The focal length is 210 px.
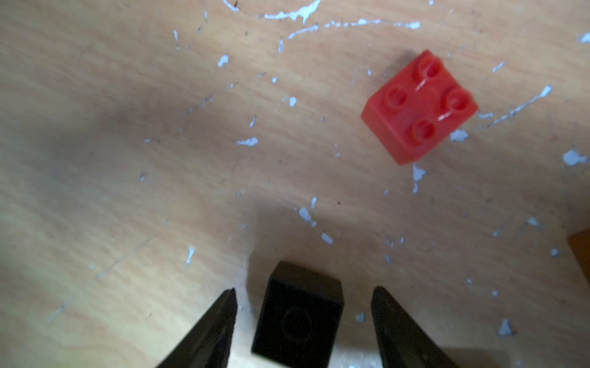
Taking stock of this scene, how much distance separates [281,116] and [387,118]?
0.053 meters

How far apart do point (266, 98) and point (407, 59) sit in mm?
74

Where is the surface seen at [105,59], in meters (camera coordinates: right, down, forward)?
(-0.116, -0.069, 0.124)

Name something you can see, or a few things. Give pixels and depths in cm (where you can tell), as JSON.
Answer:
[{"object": "black brick", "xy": [298, 318], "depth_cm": 8.7}, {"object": "red square brick", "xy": [418, 106], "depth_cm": 8.6}, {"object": "table", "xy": [127, 159], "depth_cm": 12.0}, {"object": "orange-brown brick", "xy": [582, 251]}]

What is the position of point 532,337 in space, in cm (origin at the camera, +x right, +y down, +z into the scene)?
(10.7, 6.6, 9.4)

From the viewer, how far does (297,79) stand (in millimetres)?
110

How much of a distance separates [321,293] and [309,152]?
0.062 m

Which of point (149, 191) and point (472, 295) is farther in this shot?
point (149, 191)

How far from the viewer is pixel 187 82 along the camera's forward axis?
0.117 metres

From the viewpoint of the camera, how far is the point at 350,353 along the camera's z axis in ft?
0.336

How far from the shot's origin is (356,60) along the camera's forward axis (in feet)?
0.351

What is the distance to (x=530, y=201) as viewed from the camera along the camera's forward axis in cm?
9.6

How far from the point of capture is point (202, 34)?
0.384 ft

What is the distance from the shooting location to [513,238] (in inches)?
3.78

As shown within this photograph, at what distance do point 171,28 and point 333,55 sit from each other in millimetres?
95

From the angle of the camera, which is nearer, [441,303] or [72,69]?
[441,303]

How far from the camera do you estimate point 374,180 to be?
0.342 ft
